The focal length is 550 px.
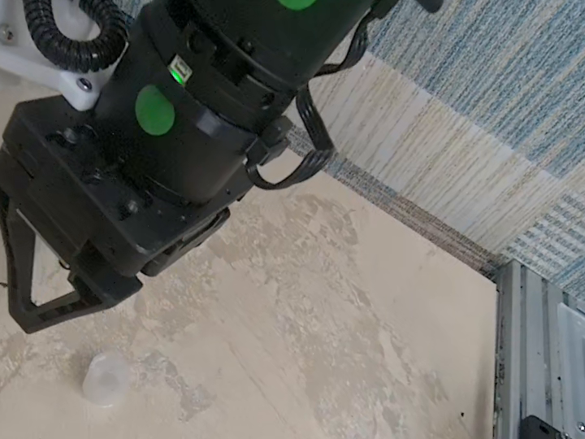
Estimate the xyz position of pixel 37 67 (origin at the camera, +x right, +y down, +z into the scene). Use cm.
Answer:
(-9.8, -5.3, 21.0)

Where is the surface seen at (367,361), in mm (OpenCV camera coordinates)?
(61, 115, 466)

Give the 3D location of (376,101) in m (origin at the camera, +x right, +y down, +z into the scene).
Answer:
(0.085, -0.114, 0.629)

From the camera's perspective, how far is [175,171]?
0.195 meters

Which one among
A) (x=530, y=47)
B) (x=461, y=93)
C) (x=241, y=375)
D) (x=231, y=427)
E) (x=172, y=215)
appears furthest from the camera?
(x=461, y=93)

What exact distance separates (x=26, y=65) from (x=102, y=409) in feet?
0.680

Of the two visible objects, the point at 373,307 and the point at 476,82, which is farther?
the point at 476,82

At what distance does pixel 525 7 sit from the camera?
1.783 feet

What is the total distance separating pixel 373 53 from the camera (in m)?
0.604

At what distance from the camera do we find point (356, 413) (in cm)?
42.6

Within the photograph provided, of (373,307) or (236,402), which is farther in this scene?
(373,307)

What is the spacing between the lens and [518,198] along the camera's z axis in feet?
2.100

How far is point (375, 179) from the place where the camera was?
0.676 metres

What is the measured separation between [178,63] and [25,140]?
0.187ft

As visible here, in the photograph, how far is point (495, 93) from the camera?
59.0cm

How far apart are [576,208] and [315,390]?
373mm

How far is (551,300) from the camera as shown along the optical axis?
0.665 meters

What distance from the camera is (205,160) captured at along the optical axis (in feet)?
0.634

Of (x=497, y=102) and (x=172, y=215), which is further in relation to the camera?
(x=497, y=102)

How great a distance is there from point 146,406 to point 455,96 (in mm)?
431

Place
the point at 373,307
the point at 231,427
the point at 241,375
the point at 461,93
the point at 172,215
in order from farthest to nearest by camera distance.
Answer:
the point at 461,93, the point at 373,307, the point at 241,375, the point at 231,427, the point at 172,215

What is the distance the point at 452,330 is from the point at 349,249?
12.4cm

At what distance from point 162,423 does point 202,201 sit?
0.644ft
